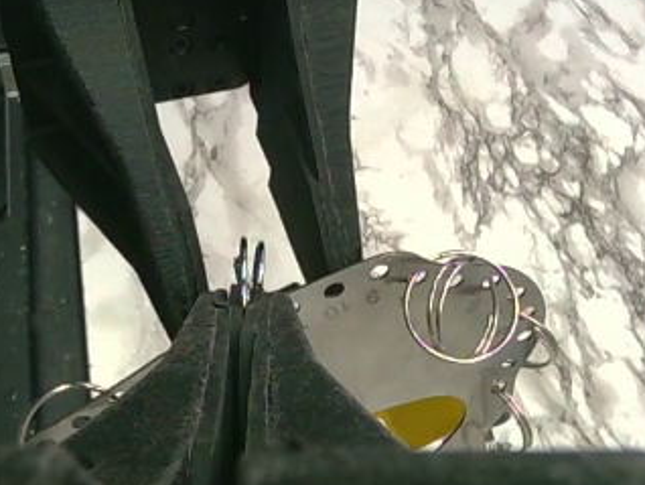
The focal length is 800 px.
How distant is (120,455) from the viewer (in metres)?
0.07

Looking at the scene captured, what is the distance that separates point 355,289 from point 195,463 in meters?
0.09

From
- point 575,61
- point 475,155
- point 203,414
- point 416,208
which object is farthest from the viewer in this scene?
point 575,61

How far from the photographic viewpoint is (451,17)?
0.74m

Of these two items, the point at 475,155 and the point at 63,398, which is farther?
the point at 475,155

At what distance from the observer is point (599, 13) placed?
0.80 meters

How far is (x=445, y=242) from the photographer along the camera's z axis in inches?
22.97

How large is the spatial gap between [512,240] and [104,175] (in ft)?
1.52

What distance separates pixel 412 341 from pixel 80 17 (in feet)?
0.30

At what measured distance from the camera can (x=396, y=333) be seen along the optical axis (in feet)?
0.53

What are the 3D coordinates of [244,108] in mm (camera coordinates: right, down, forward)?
(-61, -105, 618)

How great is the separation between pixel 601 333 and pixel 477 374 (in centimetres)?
43.0

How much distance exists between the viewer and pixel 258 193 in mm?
572

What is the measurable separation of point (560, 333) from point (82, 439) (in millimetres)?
518

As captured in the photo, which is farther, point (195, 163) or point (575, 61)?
point (575, 61)

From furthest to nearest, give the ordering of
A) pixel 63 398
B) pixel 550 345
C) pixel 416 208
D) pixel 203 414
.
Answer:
pixel 416 208 > pixel 550 345 > pixel 63 398 > pixel 203 414

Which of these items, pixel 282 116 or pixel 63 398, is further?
pixel 63 398

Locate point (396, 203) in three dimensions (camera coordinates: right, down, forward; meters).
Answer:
(0.055, -0.029, 0.595)

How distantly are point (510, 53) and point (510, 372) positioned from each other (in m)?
0.61

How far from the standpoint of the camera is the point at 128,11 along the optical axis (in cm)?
14.8

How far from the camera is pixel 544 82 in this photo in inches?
28.27

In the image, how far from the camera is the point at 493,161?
64.5cm

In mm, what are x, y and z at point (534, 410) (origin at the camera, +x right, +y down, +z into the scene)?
(135, 107, 520)
